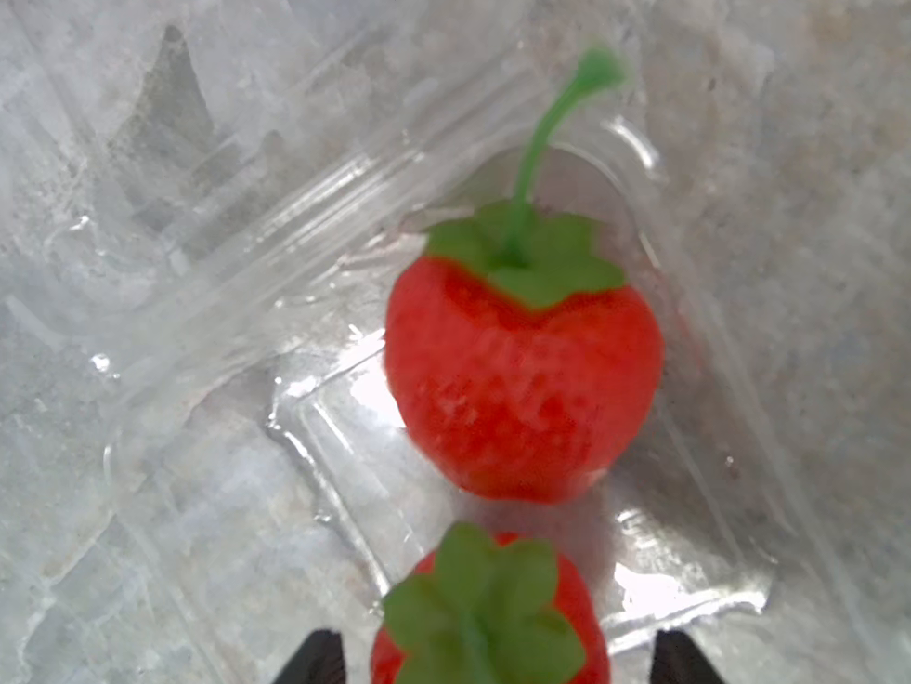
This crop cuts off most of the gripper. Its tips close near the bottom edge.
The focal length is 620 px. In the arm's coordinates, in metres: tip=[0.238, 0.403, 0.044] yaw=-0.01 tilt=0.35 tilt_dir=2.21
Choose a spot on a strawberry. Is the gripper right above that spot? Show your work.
Strawberry: at (488, 665)
Spot straight below the gripper: (512, 664)
Gap right in the image ≈ -0.002 m
Gap up in the image ≈ 0.005 m
Image right, in the arm's axes = (cos(yaw), sin(yaw)) = (cos(-0.01), sin(-0.01)) = (1.000, -0.010)
Image up, in the arm's axes = (-sin(yaw), cos(yaw)) = (0.010, 1.000)
Move = gap right × image right + gap up × image up = -0.002 × (1.000, -0.010) + 0.005 × (0.010, 1.000) = (-0.002, 0.005) m
Target = tip + move = (0.238, 0.403) + (-0.002, 0.005) = (0.236, 0.408) m
Distance to move = √((-0.002)² + 0.005²) = 0.005 m
Lined up (within 0.02 m)? 0.005 < 0.02, so yes
